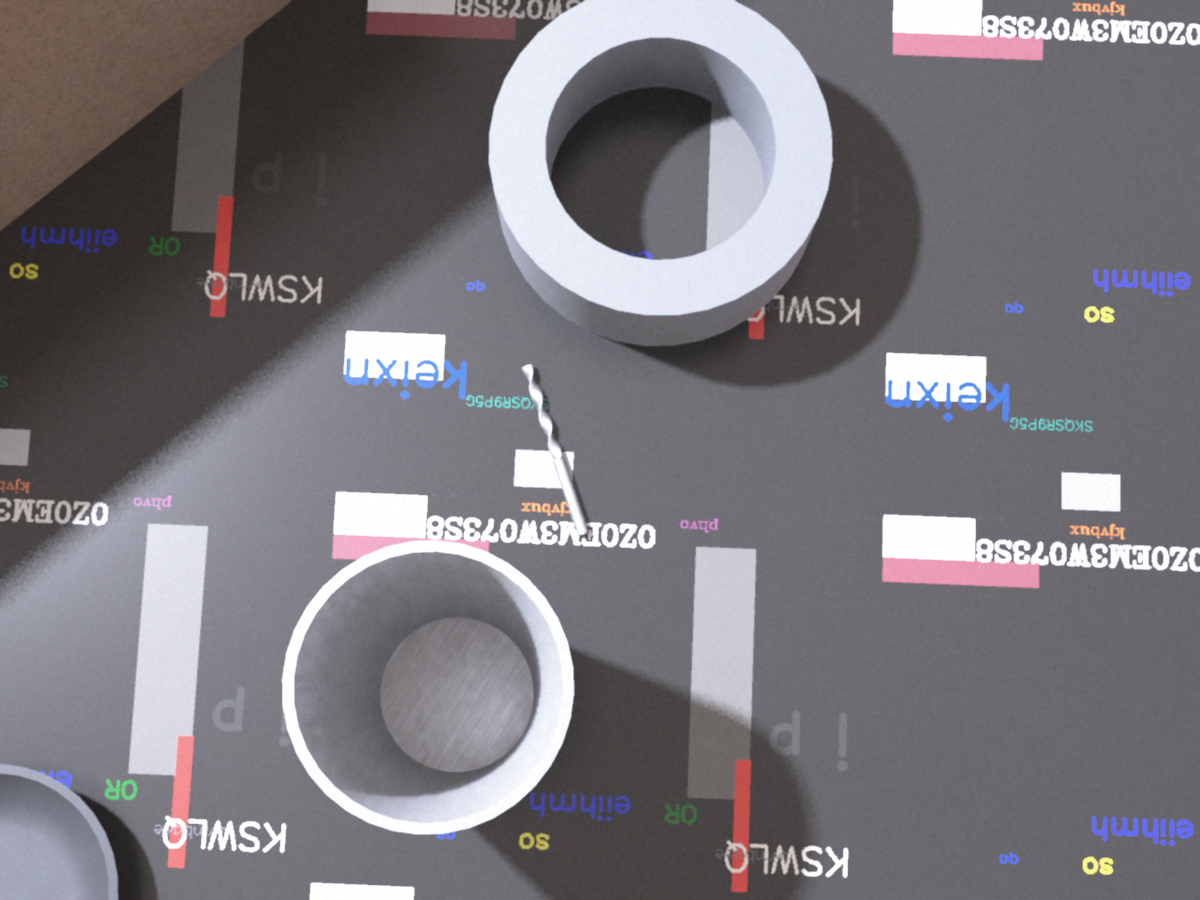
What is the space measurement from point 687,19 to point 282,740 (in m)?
0.277

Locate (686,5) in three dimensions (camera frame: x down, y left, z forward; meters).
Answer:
(-0.148, -0.029, 0.625)

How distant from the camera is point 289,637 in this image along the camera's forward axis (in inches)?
25.27

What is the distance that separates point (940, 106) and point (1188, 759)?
0.794 ft

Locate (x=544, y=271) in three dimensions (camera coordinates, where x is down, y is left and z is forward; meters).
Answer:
(-0.058, 0.018, 0.612)

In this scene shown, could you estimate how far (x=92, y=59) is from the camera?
0.609 meters

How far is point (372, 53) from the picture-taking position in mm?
673

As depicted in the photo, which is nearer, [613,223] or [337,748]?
[337,748]

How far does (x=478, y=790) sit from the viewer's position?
0.575m

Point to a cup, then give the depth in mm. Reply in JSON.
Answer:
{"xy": [428, 687], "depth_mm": 635}

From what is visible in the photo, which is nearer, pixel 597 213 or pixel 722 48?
pixel 722 48

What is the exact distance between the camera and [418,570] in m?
0.562

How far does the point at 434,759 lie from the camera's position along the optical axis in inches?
24.85

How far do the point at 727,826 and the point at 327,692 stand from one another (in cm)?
15.0

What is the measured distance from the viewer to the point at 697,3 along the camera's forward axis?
0.625 m

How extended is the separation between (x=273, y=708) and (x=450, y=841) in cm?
7.5

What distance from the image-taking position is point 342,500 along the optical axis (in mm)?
649
